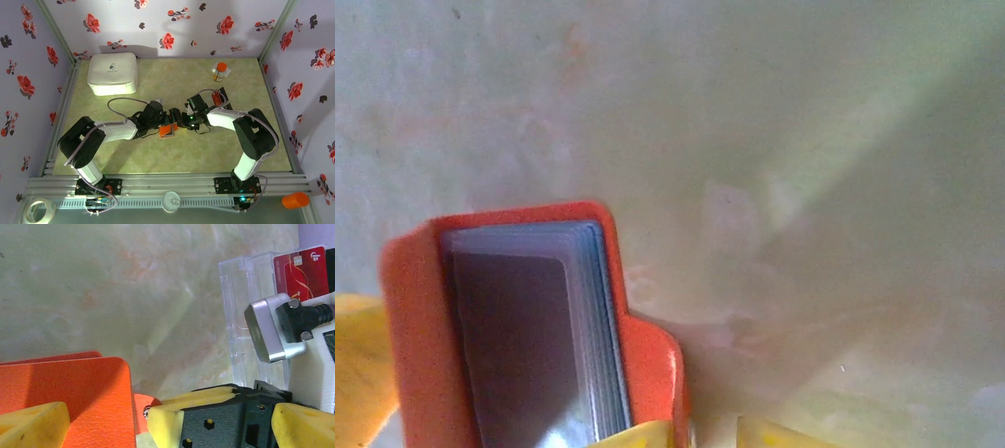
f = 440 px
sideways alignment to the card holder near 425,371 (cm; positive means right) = -7.7
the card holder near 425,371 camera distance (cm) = 12.1
